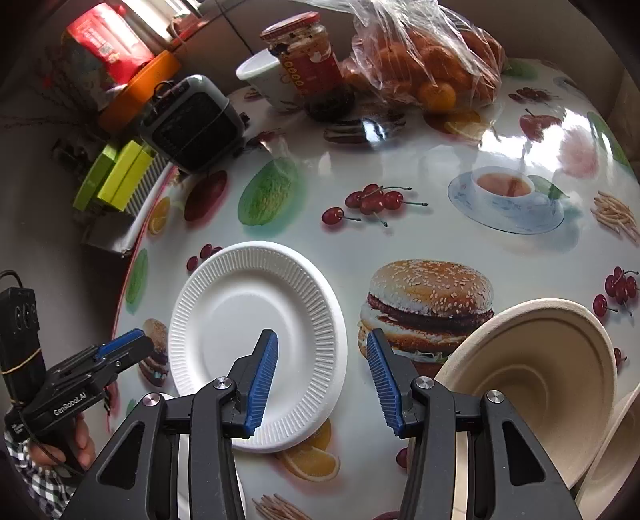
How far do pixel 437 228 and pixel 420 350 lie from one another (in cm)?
8.9

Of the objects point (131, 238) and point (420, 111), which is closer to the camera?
point (420, 111)

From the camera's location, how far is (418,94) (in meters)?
0.187

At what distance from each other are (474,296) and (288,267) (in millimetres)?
137

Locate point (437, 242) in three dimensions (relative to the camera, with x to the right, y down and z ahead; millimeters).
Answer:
(86, -22, 164)

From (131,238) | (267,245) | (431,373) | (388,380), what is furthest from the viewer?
(131,238)

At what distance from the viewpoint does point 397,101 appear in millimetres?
203

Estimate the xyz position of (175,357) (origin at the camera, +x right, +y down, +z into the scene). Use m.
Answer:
(-0.138, 0.083, 0.198)

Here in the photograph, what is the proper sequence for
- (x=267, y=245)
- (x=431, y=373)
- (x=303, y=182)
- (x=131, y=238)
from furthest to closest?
(x=131, y=238) > (x=303, y=182) > (x=267, y=245) > (x=431, y=373)

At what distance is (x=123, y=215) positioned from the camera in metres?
0.432

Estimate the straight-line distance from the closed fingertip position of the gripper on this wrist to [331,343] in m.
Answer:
0.032

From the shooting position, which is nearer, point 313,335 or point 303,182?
point 313,335

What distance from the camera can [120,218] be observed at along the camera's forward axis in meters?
0.471

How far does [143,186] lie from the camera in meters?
0.407

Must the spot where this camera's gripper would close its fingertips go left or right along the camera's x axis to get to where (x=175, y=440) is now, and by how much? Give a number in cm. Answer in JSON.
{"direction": "left", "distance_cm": 5.1}

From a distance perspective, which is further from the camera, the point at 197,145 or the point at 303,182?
the point at 197,145

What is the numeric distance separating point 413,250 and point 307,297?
85 mm

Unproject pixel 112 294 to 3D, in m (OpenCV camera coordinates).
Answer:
(-0.979, 0.105, 0.861)

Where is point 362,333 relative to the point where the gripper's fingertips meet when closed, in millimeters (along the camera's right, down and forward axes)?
(29, 6, 35)

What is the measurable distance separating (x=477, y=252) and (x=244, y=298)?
0.188 meters

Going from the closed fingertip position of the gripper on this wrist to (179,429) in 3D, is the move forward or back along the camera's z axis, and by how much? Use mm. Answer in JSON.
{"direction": "back", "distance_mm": 69}

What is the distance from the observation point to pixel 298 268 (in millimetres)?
183

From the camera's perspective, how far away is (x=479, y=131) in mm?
177

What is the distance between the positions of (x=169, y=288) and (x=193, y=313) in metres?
0.088

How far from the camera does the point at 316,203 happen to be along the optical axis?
217mm

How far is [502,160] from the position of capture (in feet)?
0.522

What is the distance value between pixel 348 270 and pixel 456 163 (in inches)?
5.34
